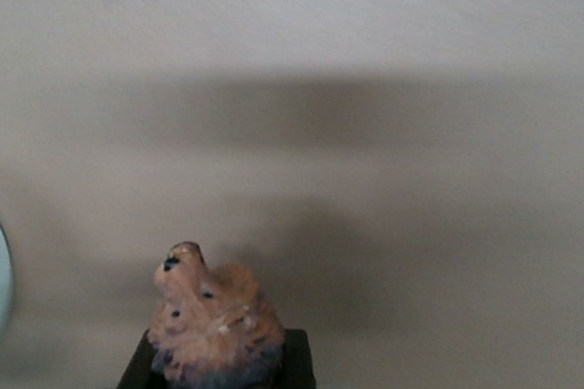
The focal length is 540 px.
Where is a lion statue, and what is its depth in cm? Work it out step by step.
Location: (212, 339)
Edges: (152, 362), (281, 362)
Size in pixels = 281 − 152 = 129 px
Physical size ≈ 3.2 cm
Depth = focal length × physical size / size in pixels = 540 × 3.2 / 129 = 13.4 cm
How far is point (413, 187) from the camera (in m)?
0.22
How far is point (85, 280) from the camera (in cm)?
24.6
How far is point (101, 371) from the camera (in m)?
0.26
